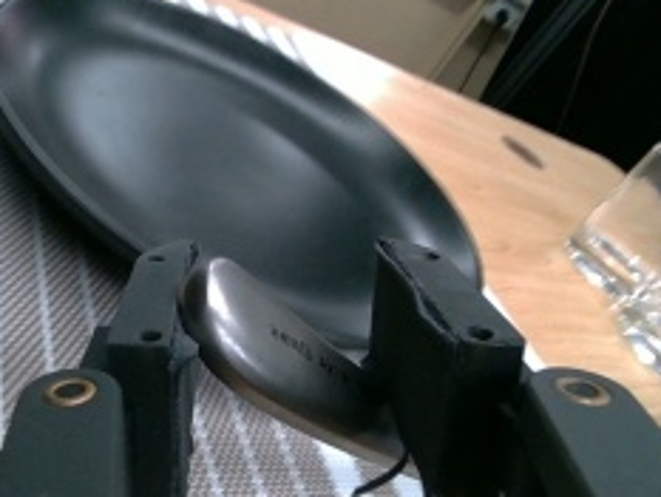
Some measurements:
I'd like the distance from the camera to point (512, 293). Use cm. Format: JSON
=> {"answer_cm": 34.3}
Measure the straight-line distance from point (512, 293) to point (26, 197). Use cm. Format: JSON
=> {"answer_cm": 25.1}
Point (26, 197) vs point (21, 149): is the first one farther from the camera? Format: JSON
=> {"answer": true}
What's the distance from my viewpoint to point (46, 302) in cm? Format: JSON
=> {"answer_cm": 15.7}
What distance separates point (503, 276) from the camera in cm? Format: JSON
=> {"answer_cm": 35.4}
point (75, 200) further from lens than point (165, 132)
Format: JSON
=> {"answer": false}
